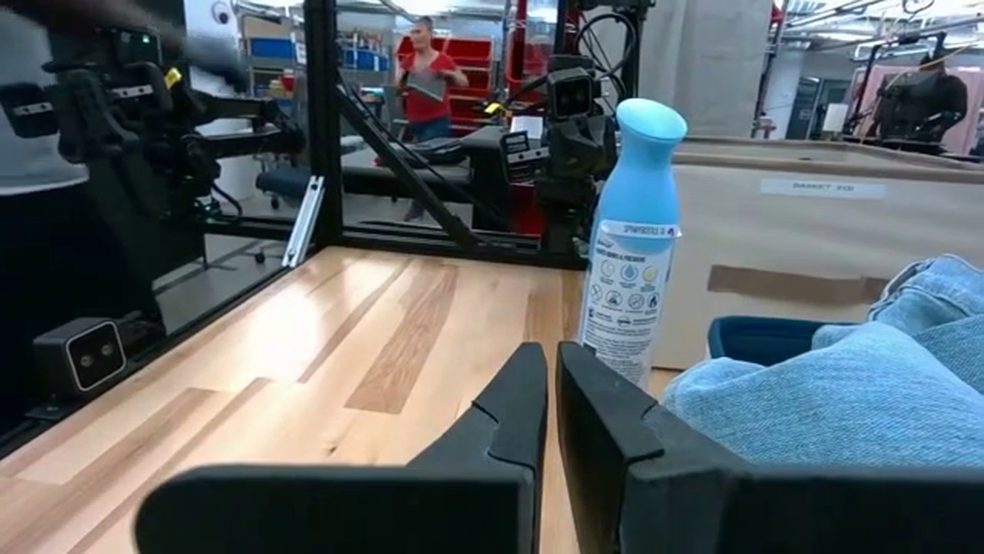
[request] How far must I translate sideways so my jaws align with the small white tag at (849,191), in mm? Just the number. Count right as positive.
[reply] 285
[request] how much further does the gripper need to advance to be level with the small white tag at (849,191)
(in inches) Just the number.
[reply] 12
